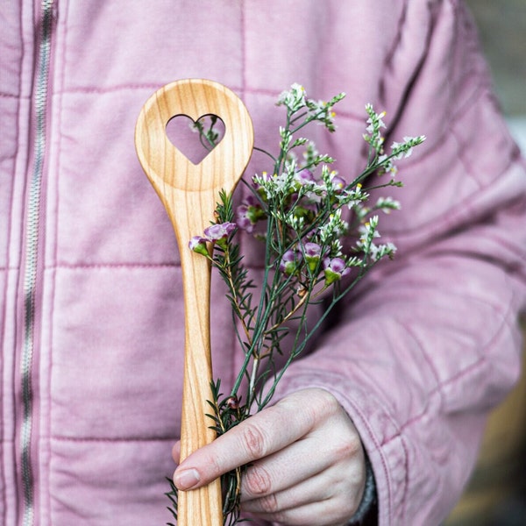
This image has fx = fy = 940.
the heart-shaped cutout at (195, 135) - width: 31 mm
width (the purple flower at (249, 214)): 17 mm
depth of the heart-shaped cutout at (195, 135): 504 mm
